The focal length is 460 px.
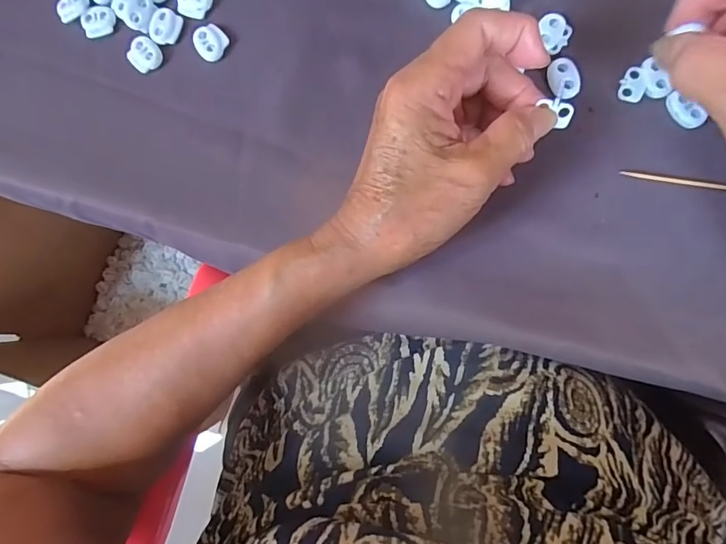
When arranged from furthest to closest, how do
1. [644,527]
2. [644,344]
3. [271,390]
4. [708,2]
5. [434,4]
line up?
[271,390]
[434,4]
[644,344]
[644,527]
[708,2]

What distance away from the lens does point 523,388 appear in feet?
0.82

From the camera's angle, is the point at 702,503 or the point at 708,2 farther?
the point at 702,503

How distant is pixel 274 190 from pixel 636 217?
202mm

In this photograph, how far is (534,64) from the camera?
0.22 meters

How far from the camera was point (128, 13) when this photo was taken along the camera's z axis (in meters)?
0.29

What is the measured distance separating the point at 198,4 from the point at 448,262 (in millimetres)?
224

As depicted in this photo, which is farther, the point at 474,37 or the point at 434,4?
the point at 434,4

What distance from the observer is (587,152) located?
25.9 centimetres

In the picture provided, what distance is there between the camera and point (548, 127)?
22.9 cm

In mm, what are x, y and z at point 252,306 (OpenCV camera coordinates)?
(-55, 17, 225)

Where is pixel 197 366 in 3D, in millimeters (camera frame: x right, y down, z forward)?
(-84, 47, 230)

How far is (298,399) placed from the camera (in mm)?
293

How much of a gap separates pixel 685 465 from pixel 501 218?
173mm

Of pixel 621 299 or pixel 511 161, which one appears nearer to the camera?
pixel 511 161

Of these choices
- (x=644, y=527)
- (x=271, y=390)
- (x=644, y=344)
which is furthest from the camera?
(x=271, y=390)

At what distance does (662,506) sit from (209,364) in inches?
9.15

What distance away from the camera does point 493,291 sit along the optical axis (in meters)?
0.26

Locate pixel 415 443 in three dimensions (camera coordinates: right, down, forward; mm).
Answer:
(26, 87, 236)

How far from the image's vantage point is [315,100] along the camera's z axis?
0.28 meters

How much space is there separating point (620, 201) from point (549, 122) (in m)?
0.06

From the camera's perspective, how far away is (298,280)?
22.0 centimetres

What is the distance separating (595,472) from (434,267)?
12.7cm
